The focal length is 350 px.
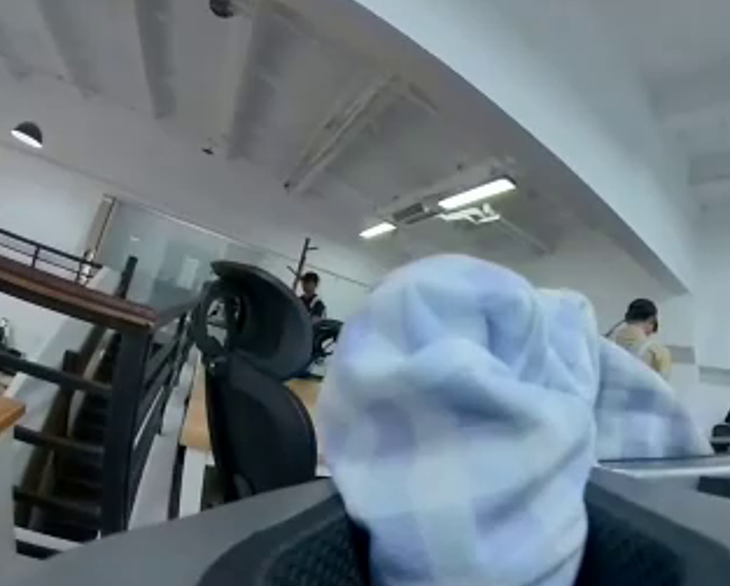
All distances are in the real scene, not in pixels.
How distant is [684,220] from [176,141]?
6.802m

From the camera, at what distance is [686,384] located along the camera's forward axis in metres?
2.083

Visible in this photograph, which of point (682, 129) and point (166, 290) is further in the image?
point (166, 290)

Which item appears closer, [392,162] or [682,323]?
[682,323]

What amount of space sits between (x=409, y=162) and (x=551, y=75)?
295.4 centimetres

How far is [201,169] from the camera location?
18.560 ft

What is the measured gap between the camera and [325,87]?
343.1 centimetres

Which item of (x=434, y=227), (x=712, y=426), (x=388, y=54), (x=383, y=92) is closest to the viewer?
(x=388, y=54)

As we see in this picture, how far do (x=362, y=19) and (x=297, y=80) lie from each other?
279.9cm

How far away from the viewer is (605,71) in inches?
61.99

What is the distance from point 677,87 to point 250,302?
2.940m

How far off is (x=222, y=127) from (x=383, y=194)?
8.335ft

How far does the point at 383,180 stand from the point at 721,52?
13.701 ft

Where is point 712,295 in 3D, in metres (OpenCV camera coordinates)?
(2.852, -0.005, 2.012)

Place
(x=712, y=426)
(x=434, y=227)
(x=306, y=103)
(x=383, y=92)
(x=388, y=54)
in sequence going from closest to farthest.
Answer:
(x=388, y=54) → (x=712, y=426) → (x=383, y=92) → (x=306, y=103) → (x=434, y=227)

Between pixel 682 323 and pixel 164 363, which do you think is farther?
pixel 682 323

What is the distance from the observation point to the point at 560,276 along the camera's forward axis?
141.02 inches

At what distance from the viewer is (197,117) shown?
4806 millimetres

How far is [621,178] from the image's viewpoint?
5.285 ft

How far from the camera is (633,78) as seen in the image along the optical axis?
67.55 inches

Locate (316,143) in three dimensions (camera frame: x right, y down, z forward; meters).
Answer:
(-0.671, -1.873, 4.423)

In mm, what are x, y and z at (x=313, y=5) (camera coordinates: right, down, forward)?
(-228, -958, 1044)

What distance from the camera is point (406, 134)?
3.693 meters
